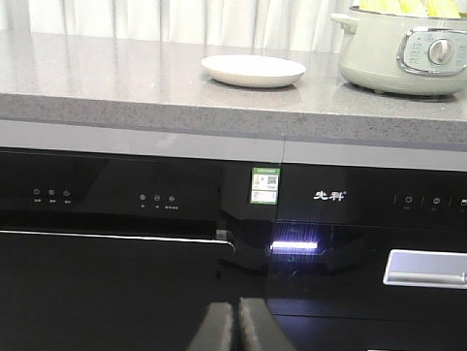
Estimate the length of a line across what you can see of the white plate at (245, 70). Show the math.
Actual size ≈ 17.5 cm
Edges: (204, 68), (303, 73)
Size in pixels = √((303 − 204)² + (73 − 68)²) = 99 px
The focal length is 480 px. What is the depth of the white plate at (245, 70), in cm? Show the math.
Distance = focal length × actual size / size in pixels = 480 × 17.5 / 99 = 84.8 cm
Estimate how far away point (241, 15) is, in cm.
126.4
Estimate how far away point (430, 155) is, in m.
0.77
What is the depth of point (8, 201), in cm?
80.2
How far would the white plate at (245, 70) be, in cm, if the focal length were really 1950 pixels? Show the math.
Distance = focal length × actual size / size in pixels = 1950 × 17.5 / 99 = 344.7 cm
